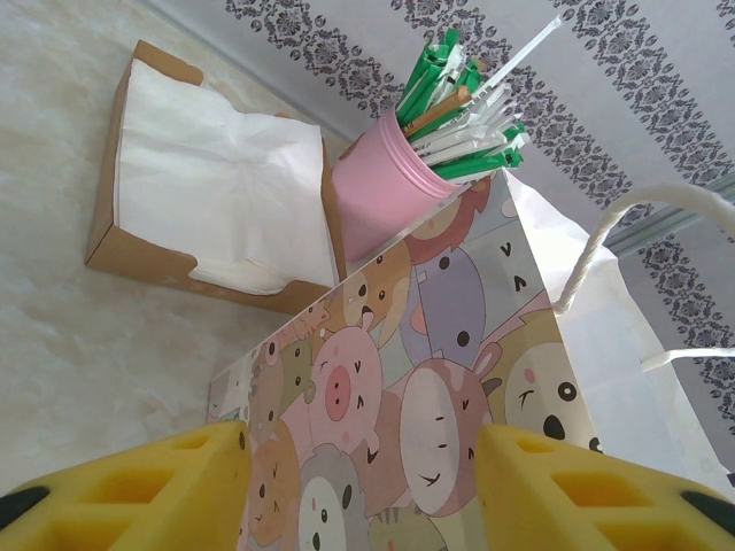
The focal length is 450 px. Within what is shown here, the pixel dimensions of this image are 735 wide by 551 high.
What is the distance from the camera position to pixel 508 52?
612mm

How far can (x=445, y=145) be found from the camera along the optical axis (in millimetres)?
404

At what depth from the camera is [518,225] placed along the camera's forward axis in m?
0.166

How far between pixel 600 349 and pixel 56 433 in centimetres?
31.1

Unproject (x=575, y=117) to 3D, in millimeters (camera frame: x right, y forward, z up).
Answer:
(337, 699, 252)

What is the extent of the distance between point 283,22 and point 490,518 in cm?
61.9

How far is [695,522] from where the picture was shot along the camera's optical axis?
0.057 meters

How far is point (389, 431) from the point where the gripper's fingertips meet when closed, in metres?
0.094

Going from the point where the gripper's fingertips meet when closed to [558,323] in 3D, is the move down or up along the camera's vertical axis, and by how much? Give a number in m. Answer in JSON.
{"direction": "up", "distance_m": 0.020}

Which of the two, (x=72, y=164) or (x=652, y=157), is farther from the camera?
(x=652, y=157)

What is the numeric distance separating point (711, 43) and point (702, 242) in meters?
0.358

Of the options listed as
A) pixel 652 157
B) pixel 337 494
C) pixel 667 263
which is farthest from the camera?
pixel 667 263

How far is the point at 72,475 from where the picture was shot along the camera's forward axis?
6.8cm

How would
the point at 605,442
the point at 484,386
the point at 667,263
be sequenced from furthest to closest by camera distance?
the point at 667,263, the point at 605,442, the point at 484,386

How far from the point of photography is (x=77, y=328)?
300 mm

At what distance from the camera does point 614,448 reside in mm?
217

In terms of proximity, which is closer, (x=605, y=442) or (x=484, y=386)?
(x=484, y=386)

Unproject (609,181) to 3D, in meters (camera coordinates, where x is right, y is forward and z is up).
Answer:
(0.450, 0.808, 0.176)

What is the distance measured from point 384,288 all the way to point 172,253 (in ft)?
0.572

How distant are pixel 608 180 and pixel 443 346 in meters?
0.780

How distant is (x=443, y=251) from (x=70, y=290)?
26.3cm

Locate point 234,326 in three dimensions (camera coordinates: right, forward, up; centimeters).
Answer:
(-10.6, 38.4, -4.0)

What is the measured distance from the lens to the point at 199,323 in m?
0.363

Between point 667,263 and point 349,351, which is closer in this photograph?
point 349,351

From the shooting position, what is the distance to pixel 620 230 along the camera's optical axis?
910mm

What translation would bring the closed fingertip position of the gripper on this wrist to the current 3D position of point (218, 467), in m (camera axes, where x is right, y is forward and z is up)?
(-0.025, -0.017, 0.002)

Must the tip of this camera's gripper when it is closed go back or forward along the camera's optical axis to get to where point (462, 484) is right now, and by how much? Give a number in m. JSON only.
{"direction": "forward", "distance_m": 0.055}
